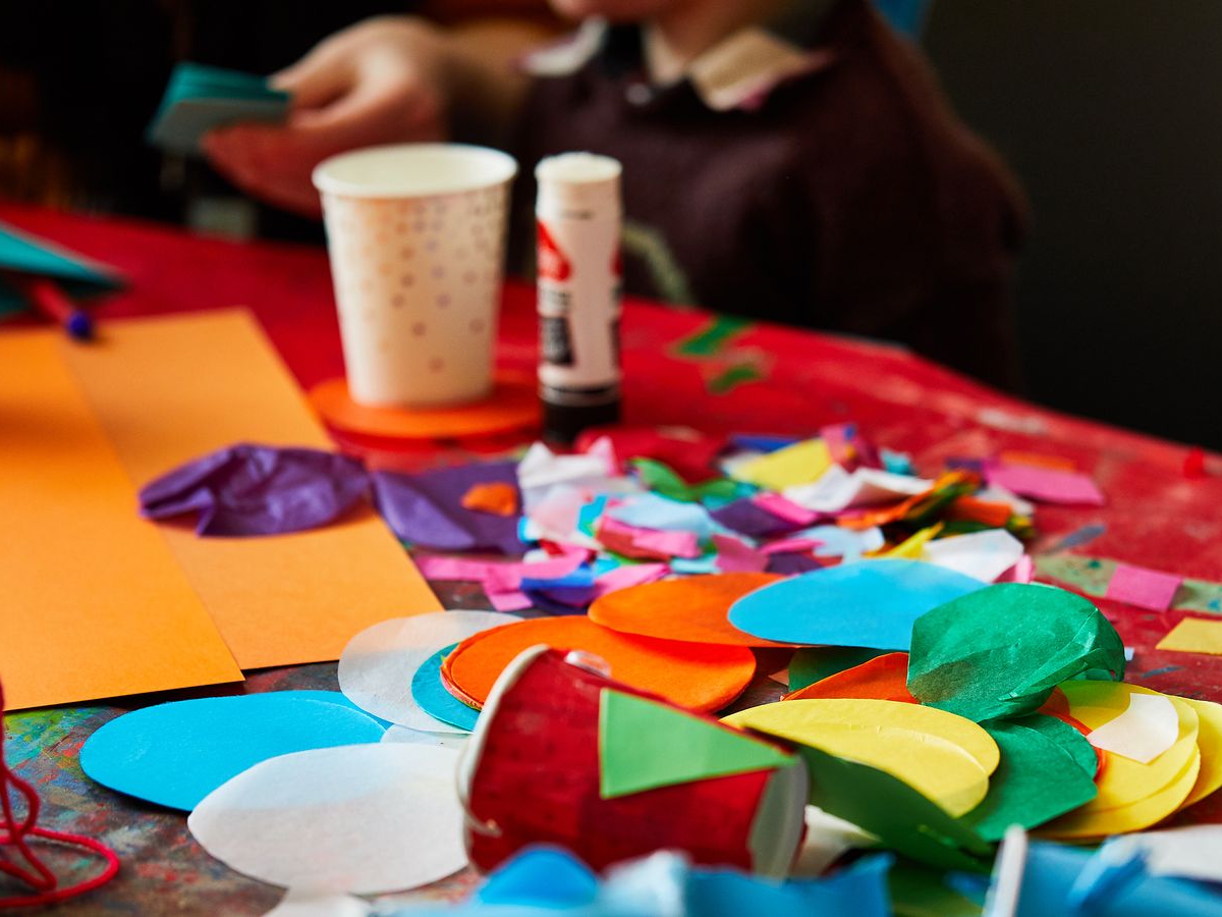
Estimate the distance between the camera and the green paper triangle near [670, 748]. Measure in cm. Number only.
61.7
Figure out whether the spot at pixel [691, 626] or the glue stick near [579, 291] is nearer the camera.
spot at pixel [691, 626]
Of the spot at pixel [440, 384] and the spot at pixel [727, 263], is the latter farther from the camera? (Y/N)
Y
In terms of distance to the camera, which is greater: the folded purple tissue near [259, 489] or the spot at pixel [374, 84]?
spot at pixel [374, 84]
How far from the green paper triangle near [670, 748] is the glue stick near [579, 291]? Measure in cm. Number only.
31.0
